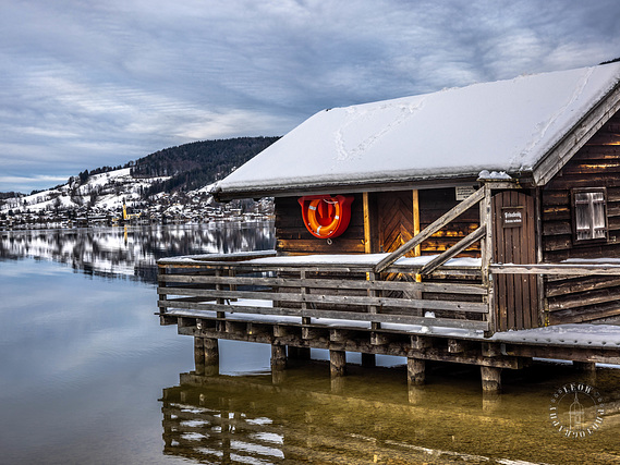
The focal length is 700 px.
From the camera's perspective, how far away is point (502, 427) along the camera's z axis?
11.1 meters

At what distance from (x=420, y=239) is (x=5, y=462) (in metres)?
7.85

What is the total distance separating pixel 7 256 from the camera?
72645mm

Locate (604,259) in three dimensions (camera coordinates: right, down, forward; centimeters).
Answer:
(542, 50, 1302)

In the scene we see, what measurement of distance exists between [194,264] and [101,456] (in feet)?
17.8

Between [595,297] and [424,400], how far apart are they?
401 cm

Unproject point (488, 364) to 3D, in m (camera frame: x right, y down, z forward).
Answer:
(3.06, 2.26, 12.05)

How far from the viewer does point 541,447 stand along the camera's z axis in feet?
33.2

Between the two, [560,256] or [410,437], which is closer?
[410,437]

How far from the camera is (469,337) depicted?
11718mm

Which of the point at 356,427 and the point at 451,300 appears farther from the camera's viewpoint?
the point at 451,300

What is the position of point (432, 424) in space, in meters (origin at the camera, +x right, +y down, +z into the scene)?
(2.01, 3.16, 11.56)

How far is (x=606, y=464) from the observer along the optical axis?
930cm

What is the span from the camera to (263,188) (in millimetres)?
15654

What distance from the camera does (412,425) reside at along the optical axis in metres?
11.6

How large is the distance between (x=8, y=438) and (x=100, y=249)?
66.7m

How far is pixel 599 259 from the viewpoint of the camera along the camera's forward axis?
13.1m

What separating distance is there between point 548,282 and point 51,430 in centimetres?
963

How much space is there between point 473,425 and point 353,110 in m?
9.34

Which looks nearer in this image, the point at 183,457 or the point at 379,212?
the point at 183,457

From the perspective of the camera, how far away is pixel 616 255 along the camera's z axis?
46.8 ft
